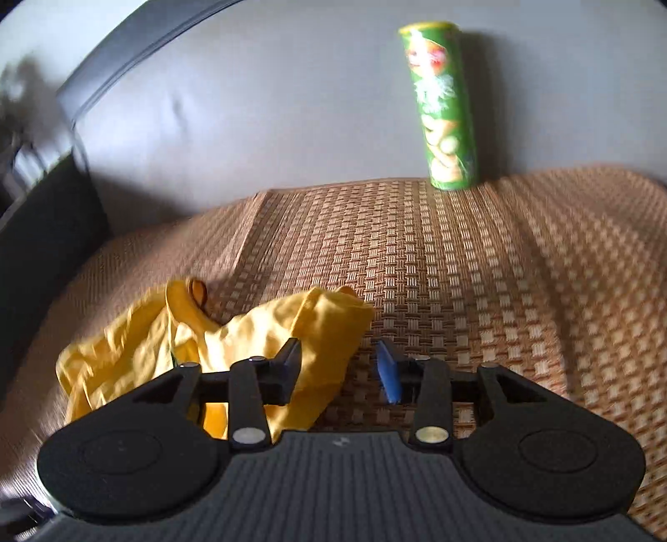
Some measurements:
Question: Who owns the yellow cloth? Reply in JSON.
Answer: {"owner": null, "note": "can't tell from the photo"}

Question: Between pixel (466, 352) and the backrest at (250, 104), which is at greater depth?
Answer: The backrest at (250, 104).

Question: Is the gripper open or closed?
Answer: It's open.

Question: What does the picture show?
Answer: A black gripper faces a seat covered in a brown woven material, with a crumpled yellow cloth on it and a green can standing against a grey backrest.

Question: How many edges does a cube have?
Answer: Twelve edges.

